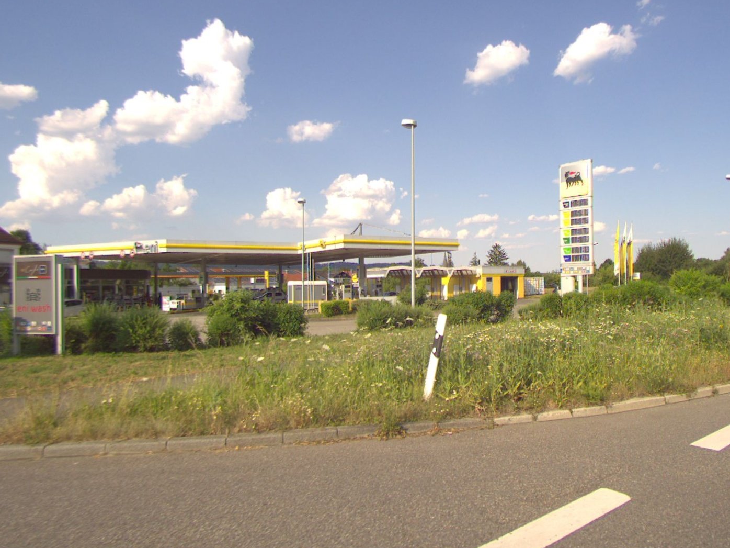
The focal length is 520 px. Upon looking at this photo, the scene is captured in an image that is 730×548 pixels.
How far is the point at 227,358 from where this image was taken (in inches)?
387

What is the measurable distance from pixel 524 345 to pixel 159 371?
226 inches

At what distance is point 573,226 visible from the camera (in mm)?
22701

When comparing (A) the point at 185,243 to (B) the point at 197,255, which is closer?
(A) the point at 185,243

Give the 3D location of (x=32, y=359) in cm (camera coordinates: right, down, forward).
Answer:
(-621, 156, 1037)

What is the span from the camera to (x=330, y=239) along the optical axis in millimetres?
41431

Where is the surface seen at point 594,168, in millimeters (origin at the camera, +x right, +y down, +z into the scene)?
(10120, -4467, 22020)

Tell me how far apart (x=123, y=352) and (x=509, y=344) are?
355 inches

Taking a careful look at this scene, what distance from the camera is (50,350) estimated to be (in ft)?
39.4

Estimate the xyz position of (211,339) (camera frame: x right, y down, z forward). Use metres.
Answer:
(-3.80, 1.57, 13.36)

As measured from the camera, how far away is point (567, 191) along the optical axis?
2290 cm

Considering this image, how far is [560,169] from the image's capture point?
2319 centimetres

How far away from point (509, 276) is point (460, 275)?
261 inches

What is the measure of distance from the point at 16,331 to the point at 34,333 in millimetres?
444

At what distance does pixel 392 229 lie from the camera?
46567mm

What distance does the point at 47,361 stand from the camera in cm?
988

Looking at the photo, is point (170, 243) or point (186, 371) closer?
point (186, 371)

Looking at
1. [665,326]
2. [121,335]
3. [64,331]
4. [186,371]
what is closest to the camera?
[186,371]

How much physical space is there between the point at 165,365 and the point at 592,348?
272 inches

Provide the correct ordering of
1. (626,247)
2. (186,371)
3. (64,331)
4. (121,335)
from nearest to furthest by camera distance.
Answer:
(186,371)
(64,331)
(121,335)
(626,247)

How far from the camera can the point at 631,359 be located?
7.37 meters

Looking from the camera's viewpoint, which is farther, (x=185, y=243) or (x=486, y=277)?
(x=486, y=277)

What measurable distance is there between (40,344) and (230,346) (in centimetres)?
392
